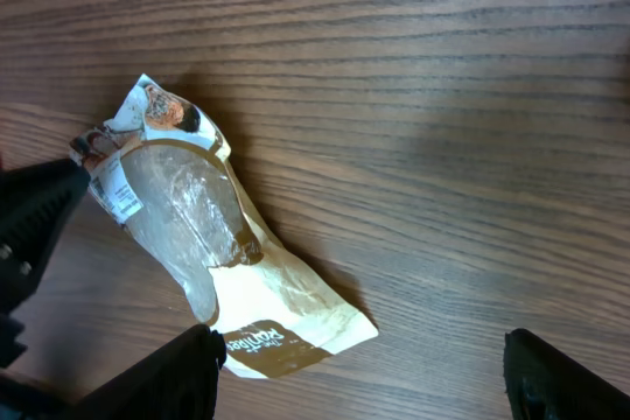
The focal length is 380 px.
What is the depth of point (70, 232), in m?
0.333
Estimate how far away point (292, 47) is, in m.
0.209
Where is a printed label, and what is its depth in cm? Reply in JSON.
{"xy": [114, 194], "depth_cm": 24.1}
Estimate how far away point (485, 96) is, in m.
0.189
